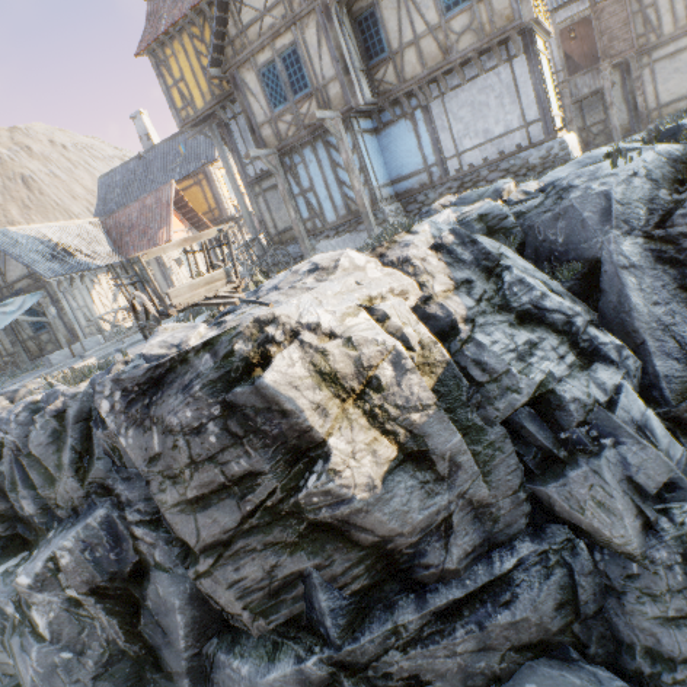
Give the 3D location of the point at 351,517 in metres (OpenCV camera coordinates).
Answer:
(0.08, 2.32, 6.15)

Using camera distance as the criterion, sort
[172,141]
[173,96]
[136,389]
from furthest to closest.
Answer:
[172,141]
[173,96]
[136,389]

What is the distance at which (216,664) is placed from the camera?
650cm

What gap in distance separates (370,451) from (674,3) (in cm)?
2321

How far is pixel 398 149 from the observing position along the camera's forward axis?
52.1 feet

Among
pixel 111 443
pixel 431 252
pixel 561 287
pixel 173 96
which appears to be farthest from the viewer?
pixel 173 96

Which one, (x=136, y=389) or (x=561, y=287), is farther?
(x=561, y=287)

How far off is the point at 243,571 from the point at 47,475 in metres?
3.69

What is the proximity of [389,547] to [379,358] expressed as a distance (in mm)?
2654

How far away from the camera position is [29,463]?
23.5 ft

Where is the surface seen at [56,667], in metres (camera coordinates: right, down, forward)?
(-4.54, 5.11, 6.78)

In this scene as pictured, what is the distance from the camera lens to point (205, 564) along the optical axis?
20.1 ft

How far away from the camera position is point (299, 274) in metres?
6.83

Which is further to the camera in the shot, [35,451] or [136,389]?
[35,451]

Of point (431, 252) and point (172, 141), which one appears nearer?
point (431, 252)

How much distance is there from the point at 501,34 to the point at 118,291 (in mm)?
19793

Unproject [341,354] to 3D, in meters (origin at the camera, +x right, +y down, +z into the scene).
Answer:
(-0.05, 0.15, 5.95)

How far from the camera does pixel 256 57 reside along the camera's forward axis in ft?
49.2

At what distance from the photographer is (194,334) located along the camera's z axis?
6.29m

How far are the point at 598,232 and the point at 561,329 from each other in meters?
2.10

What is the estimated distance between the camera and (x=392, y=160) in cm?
1610

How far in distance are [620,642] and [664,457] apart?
2.68 m

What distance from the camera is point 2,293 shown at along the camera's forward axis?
20.9 metres
